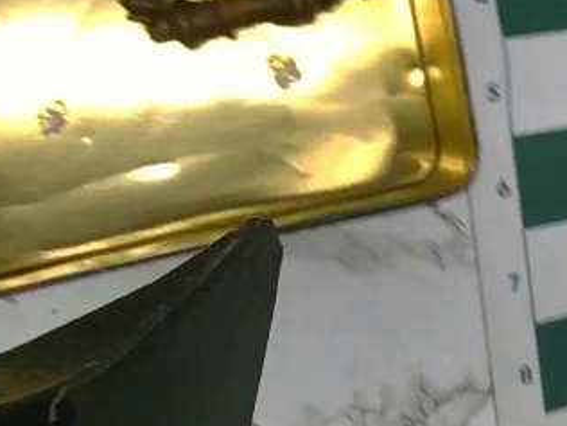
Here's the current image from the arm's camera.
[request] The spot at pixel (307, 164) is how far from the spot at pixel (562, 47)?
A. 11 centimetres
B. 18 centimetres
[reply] A
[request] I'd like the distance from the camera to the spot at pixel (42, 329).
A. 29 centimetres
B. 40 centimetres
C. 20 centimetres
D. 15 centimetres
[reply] A
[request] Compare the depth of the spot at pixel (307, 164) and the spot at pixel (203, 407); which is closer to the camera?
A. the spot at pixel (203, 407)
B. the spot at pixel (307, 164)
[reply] A
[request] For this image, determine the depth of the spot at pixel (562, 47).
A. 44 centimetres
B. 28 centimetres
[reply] B
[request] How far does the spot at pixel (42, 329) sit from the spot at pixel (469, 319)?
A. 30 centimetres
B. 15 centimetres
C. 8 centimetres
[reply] B
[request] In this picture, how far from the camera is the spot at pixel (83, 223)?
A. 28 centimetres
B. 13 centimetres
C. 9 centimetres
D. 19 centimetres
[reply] A
